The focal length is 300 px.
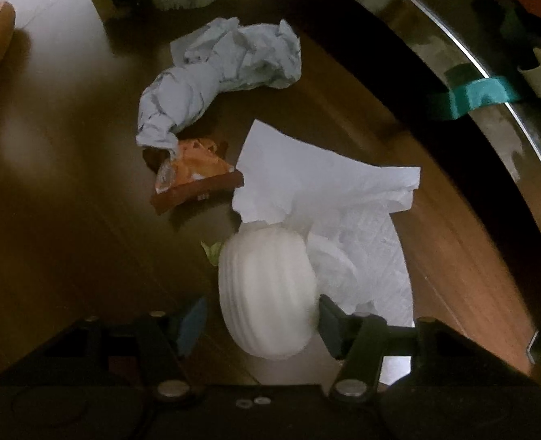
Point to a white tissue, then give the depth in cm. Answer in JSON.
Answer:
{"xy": [334, 206], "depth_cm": 19.3}

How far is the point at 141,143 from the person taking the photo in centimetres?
15.0

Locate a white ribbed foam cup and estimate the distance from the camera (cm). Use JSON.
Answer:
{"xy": [267, 293], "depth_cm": 12.3}

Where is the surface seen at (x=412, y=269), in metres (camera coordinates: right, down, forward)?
(0.110, 0.037, 0.214)

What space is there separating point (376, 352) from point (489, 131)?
0.156 metres

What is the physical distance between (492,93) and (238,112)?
6.63 inches

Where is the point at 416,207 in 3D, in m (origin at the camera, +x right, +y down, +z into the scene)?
(0.116, -0.011, 0.222)

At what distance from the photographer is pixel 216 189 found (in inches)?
6.87

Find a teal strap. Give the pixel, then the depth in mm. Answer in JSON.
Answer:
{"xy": [476, 95], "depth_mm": 128}

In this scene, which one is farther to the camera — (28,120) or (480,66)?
(28,120)

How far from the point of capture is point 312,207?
0.195 m

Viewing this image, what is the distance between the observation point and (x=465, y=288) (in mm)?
221

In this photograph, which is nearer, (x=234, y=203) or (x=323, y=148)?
(x=234, y=203)

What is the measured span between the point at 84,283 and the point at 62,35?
223 mm

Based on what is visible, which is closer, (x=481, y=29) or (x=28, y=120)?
(x=481, y=29)

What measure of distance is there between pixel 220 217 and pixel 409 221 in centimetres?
14.4

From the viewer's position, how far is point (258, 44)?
167 mm

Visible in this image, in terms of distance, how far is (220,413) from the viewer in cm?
4.9

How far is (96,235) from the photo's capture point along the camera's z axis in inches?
6.91

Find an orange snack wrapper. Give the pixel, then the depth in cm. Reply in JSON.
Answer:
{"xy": [192, 176], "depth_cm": 16.3}

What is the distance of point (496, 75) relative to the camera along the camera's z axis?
12.3 cm
